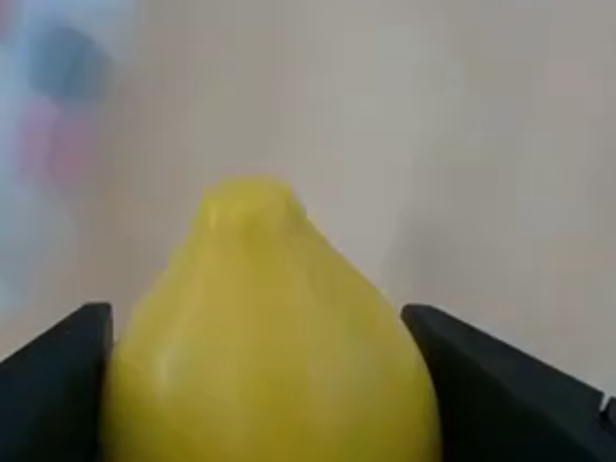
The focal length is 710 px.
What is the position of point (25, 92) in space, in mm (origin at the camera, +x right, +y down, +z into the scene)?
(-101, -50, 238)

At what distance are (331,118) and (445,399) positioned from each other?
0.148 metres

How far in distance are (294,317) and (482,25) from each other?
0.168 metres

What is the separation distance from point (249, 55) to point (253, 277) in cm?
16.1

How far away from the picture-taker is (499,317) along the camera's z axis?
0.202 meters

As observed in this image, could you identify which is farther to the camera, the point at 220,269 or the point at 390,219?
the point at 390,219

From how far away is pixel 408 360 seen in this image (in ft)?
0.286

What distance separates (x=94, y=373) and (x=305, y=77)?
0.157 meters

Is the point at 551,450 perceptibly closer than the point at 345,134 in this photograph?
Yes

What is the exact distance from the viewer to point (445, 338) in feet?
0.310

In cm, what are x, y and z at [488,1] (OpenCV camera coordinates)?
(5.3, -7.0, 22.6)

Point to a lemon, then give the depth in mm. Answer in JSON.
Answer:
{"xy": [270, 393], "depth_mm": 78}

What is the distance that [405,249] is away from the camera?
208mm

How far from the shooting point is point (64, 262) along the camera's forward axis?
22.1 centimetres

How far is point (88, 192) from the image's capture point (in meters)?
0.227

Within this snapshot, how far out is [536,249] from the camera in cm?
20.4

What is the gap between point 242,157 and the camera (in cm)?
22.0
